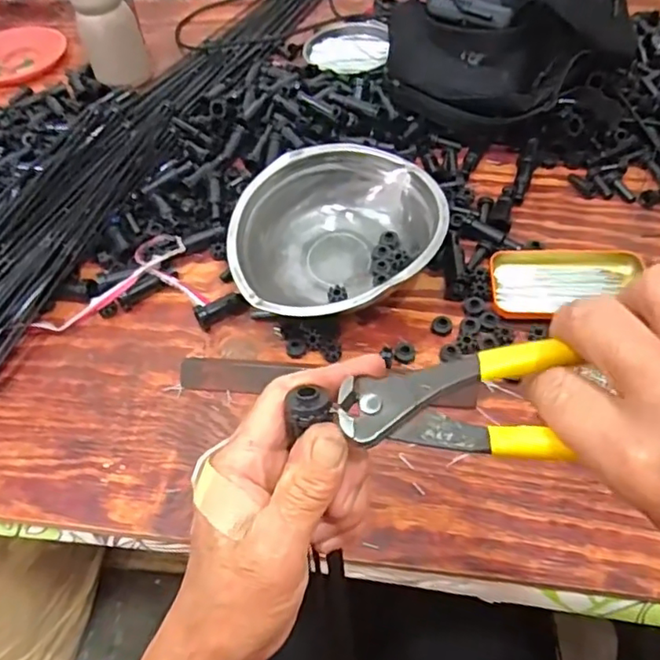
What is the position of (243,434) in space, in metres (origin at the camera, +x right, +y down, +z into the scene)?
(-0.037, 0.045, 0.256)

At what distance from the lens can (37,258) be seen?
0.630 meters

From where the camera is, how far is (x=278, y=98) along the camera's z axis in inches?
30.73

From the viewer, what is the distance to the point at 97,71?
2.911 feet

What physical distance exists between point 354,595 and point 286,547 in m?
0.658

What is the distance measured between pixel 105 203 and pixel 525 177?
481mm

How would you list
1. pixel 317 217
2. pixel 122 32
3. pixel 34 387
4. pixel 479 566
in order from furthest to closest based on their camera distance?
pixel 122 32, pixel 317 217, pixel 34 387, pixel 479 566

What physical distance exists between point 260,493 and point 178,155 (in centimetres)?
58.1

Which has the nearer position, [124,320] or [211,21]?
[124,320]

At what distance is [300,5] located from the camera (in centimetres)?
103.7

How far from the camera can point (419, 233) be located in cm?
60.6

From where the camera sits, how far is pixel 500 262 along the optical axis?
1.947 ft

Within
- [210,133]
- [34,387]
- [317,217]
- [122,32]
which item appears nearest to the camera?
[34,387]

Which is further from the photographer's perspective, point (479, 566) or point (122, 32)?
point (122, 32)

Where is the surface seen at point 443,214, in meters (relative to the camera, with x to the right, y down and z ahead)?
(0.107, -0.109, 0.561)

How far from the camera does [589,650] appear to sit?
1046mm

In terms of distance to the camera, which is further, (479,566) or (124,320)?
(124,320)

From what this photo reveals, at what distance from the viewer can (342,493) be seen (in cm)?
25.3

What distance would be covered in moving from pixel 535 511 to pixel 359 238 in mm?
317

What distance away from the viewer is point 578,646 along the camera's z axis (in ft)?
3.429

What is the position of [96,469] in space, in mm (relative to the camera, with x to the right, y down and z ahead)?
(-202, 120, 512)

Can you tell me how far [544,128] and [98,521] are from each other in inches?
25.01

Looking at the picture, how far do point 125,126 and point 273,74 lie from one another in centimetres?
24.0
